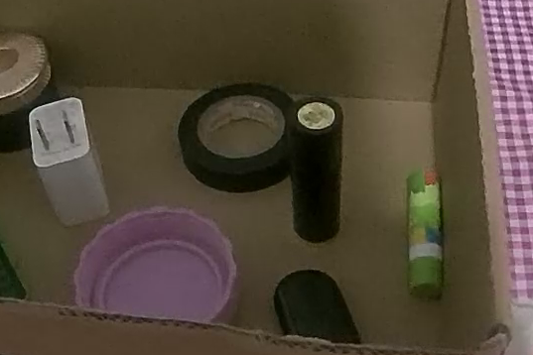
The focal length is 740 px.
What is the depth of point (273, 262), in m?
0.324
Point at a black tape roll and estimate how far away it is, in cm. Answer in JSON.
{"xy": [239, 137], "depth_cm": 36.5}
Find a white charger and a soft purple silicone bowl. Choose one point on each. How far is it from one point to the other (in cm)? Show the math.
White charger: at (67, 162), depth ~ 32.1 cm
Soft purple silicone bowl: at (157, 271), depth ~ 31.9 cm
Gap across the image ~ 6.3 cm
Depth gap = 32.1 - 31.9 = 0.2 cm
Distance = sqrt(gap across the image**2 + depth gap**2) = sqrt(6.3**2 + 0.2**2) = 6.3 cm
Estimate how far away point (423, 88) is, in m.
0.375
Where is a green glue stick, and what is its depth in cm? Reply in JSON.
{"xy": [425, 233], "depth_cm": 31.5}
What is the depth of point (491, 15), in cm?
43.0
